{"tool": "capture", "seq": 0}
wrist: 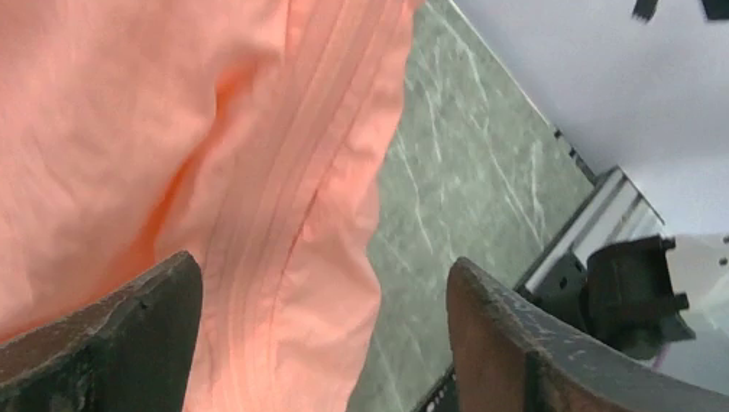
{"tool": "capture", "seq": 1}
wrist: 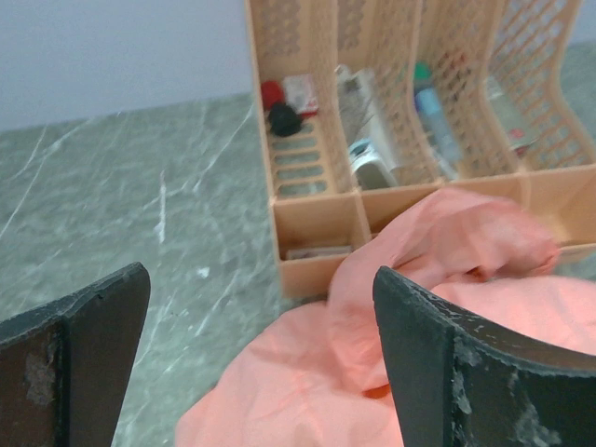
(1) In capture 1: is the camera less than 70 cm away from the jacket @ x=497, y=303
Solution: yes
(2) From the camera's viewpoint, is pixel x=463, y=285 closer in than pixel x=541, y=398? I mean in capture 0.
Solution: no
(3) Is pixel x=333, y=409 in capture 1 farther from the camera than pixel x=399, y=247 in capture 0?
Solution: no
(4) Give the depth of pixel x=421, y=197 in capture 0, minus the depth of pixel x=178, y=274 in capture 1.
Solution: 15.1 cm
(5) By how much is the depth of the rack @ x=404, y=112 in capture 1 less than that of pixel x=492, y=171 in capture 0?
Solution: 20.0 cm
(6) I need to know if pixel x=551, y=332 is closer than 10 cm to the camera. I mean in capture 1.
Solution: no
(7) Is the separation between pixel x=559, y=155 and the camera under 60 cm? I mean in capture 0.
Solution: no
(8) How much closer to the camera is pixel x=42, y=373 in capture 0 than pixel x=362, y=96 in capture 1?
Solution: 46.8 cm
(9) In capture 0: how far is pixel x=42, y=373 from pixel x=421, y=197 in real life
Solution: 51.9 cm
